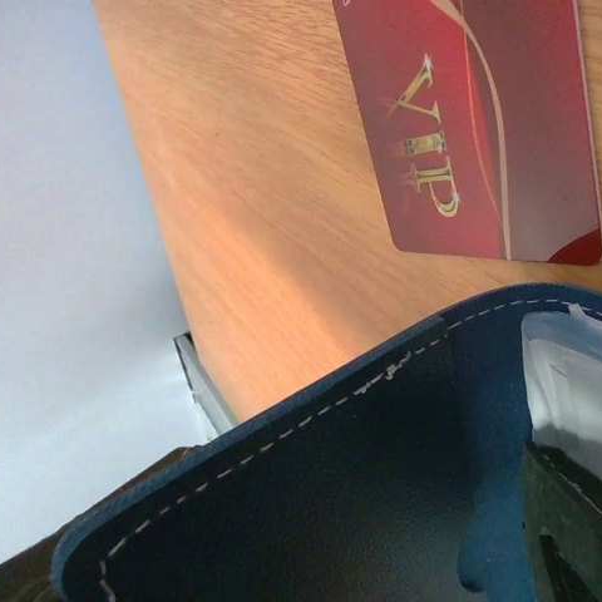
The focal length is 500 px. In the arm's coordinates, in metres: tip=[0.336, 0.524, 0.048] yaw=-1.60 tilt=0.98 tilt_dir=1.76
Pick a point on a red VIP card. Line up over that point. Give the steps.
Red VIP card: pixel (470, 87)
Where the gripper would land: (488, 399)
Error right in the image ≈ -0.015 m
Error up in the image ≈ 0.064 m
Image right, in the arm's axes = (cos(yaw), sin(yaw)) = (cos(-1.60), sin(-1.60)) = (-0.029, -1.000)
Image up, in the arm's axes = (-sin(yaw), cos(yaw)) = (1.000, -0.029)
Move = error right × image right + error up × image up = -0.015 × (-0.029, -1.000) + 0.064 × (1.000, -0.029) = (0.064, 0.013) m
Goal = tip + move = (0.336, 0.524) + (0.064, 0.013) = (0.400, 0.537) m
Distance to move = √(0.064² + 0.013²) = 0.065 m
Lined up to begin with (within 0.02 m)? 0.065 ≥ 0.02, so no
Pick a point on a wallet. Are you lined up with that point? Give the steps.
Wallet: pixel (373, 488)
Where the gripper would land: (488, 399)
Error right in the image ≈ 0.011 m (as if seen from straight overhead; perspective puts the point's pixel left of the landing spot)
Error up in the image ≈ 0.013 m (as if seen from straight overhead; perspective puts the point's pixel below the landing spot)
Image right, in the arm's axes = (cos(yaw), sin(yaw)) = (cos(-1.60), sin(-1.60)) = (-0.029, -1.000)
Image up, in the arm's axes = (-sin(yaw), cos(yaw)) = (1.000, -0.029)
Move = error right × image right + error up × image up = 0.011 × (-0.029, -1.000) + 0.013 × (1.000, -0.029) = (0.013, -0.011) m
Goal = tip + move = (0.336, 0.524) + (0.013, -0.011) = (0.349, 0.513) m
Distance to move = √(0.013² + (-0.011)²) = 0.017 m
Lined up (within 0.02 m)? 0.017 < 0.02, so yes
